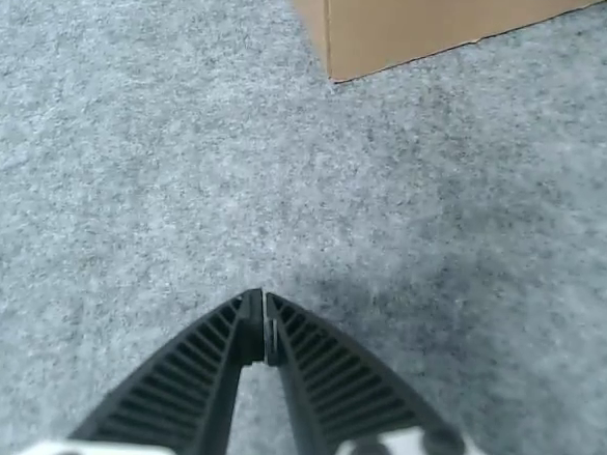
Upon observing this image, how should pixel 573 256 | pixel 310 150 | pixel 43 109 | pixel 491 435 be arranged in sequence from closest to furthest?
1. pixel 491 435
2. pixel 573 256
3. pixel 310 150
4. pixel 43 109

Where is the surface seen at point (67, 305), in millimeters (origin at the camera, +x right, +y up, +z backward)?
(-89, -30, -177)

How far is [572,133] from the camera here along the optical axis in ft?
0.62

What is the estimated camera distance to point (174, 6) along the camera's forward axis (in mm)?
236

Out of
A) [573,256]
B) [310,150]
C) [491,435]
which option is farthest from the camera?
[310,150]

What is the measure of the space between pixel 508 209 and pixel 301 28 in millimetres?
127

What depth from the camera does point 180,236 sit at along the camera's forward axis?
0.18 meters

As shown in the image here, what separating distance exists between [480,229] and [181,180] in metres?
0.12

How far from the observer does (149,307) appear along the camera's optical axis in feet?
0.57

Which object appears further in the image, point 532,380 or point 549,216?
point 549,216

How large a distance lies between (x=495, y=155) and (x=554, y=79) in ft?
0.15

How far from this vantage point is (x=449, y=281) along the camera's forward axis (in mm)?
169

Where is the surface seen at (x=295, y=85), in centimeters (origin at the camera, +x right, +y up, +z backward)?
(-0.4, 6.4, -21.0)

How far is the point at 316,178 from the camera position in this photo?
0.19 metres

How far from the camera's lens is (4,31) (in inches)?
9.49

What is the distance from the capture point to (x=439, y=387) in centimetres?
15.5

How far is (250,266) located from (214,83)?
0.09 m

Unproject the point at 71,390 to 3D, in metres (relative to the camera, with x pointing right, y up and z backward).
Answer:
(-0.082, -0.057, -0.164)

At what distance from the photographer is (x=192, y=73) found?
0.714 ft

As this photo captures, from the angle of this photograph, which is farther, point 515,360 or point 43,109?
point 43,109

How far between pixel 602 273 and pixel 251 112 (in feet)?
0.49

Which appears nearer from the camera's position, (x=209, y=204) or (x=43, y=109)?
(x=209, y=204)

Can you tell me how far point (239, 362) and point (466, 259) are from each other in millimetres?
96
